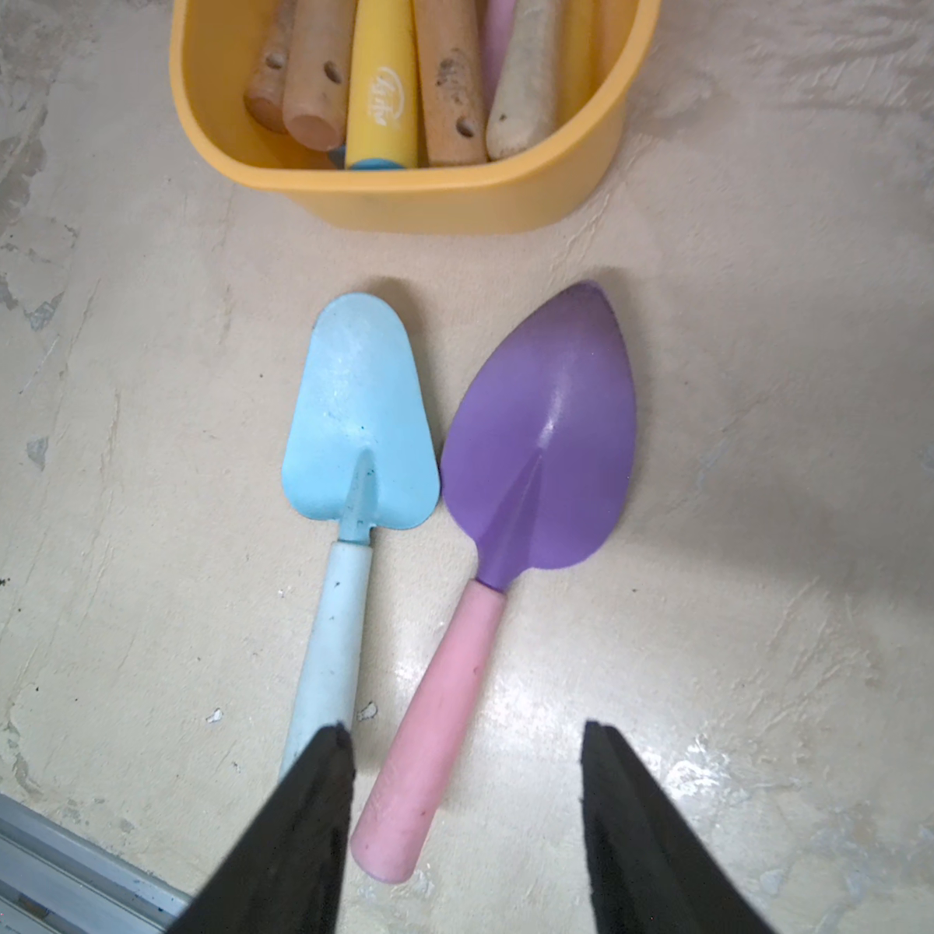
how far to strafe and how far to raise or lower to aim at the pink handle located at (407, 792)
Use inches. A rough figure will do. Go 1 inch left and 4 inches down.
How far to go forward till I'm level with the wooden handle located at (314, 108)? Use inches. A rough figure will do. Looks like 6 inches.
What's the distance to the purple shovel located at (537, 458) from the camera position? Use inches. A rough figure will do. It's 8 inches away.
